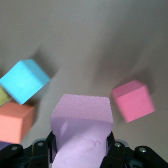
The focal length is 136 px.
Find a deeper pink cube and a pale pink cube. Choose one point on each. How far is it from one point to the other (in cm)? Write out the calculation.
Deeper pink cube: pixel (133, 101), depth ≈ 26.8 cm
Pale pink cube: pixel (81, 115), depth ≈ 13.3 cm
Offset across the image ≈ 9.3 cm
Depth offset = 26.8 - 13.3 = 13.5 cm
Straight-line distance = √(offset across the image² + depth offset²) = √(9.3² + 13.5²) = 16.4 cm
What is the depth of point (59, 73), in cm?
30.9
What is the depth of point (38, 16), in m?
0.278
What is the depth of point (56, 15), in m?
0.279
